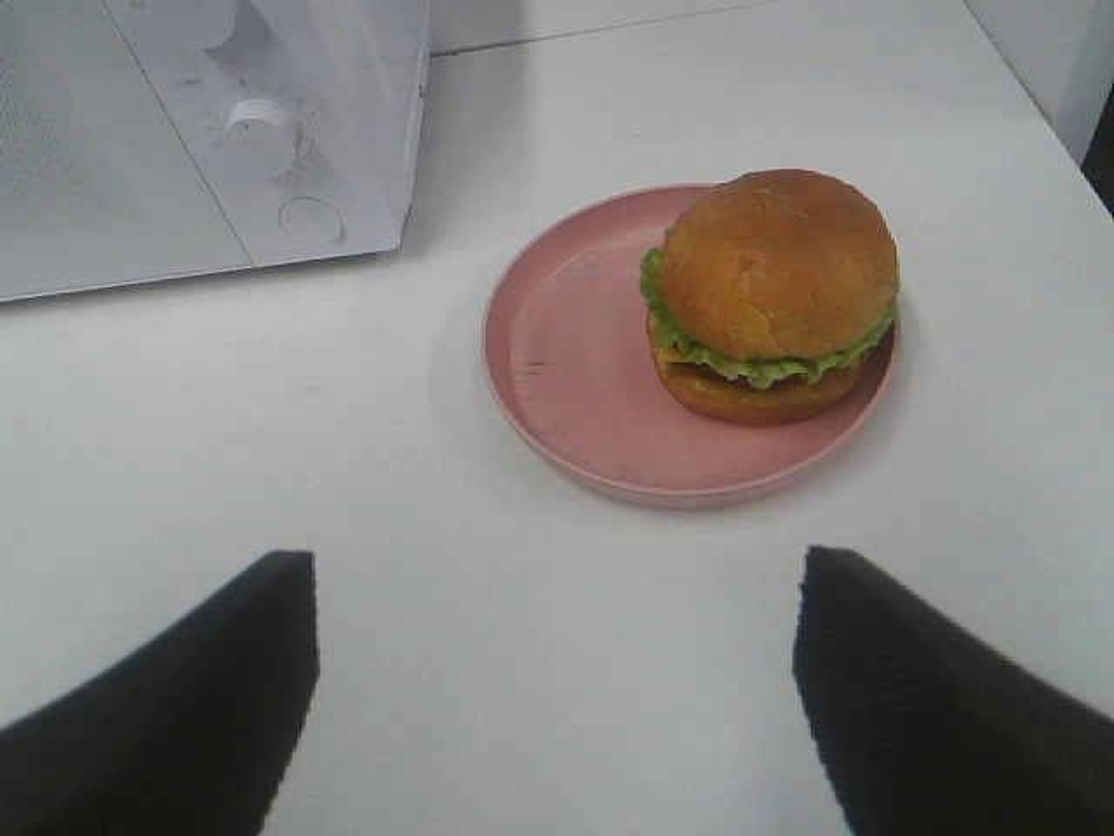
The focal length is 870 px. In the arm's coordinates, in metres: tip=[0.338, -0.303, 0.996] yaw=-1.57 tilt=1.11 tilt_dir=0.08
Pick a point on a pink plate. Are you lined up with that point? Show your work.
Pink plate: pixel (575, 373)
Spot straight below the gripper: below the picture
Offset right in the picture ≈ -0.020 m
Offset up in the picture ≈ 0.253 m
Picture right, in the arm's axes = (cos(yaw), sin(yaw)) = (cos(-1.57), sin(-1.57)) = (0.001, -1.000)
Picture up, in the arm's axes = (-sin(yaw), cos(yaw)) = (1.000, 0.001)
Move = offset right × picture right + offset up × picture up = -0.020 × (0.001, -1.000) + 0.253 × (1.000, 0.001) = (0.253, 0.020) m
Target = tip + move = (0.338, -0.303) + (0.253, 0.020) = (0.591, -0.283) m
Length of the move = √(0.253² + 0.020²) = 0.254 m
Lined up (within 0.02 m)? 0.254 ≥ 0.02, so no
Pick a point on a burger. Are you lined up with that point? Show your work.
Burger: pixel (775, 288)
Spot straight below the gripper: below the picture
Offset right in the picture ≈ 0.072 m
Offset up in the picture ≈ 0.208 m
Picture right, in the arm's axes = (cos(yaw), sin(yaw)) = (cos(-1.57), sin(-1.57)) = (0.001, -1.000)
Picture up, in the arm's axes = (-sin(yaw), cos(yaw)) = (1.000, 0.001)
Move = offset right × picture right + offset up × picture up = 0.072 × (0.001, -1.000) + 0.208 × (1.000, 0.001) = (0.208, -0.072) m
Target = tip + move = (0.338, -0.303) + (0.208, -0.072) = (0.546, -0.375) m
Length of the move = √(0.208² + (-0.072)²) = 0.220 m
Lined up (within 0.02 m)? 0.220 ≥ 0.02, so no
